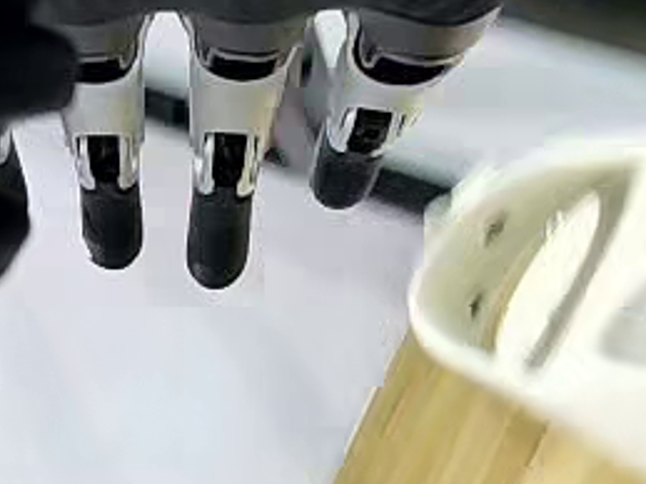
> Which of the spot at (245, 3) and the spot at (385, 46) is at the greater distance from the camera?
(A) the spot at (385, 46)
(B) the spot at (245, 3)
(A) the spot at (385, 46)
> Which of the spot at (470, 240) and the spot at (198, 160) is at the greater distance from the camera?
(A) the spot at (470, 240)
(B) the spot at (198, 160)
(A) the spot at (470, 240)
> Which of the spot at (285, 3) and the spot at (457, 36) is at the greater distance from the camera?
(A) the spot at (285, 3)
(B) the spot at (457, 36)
(B) the spot at (457, 36)
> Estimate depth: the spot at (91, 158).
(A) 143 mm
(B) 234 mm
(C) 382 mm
(A) 143 mm
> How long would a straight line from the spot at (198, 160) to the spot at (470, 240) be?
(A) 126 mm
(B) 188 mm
(A) 126 mm
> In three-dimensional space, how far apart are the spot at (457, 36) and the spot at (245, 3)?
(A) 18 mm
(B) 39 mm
(B) 39 mm
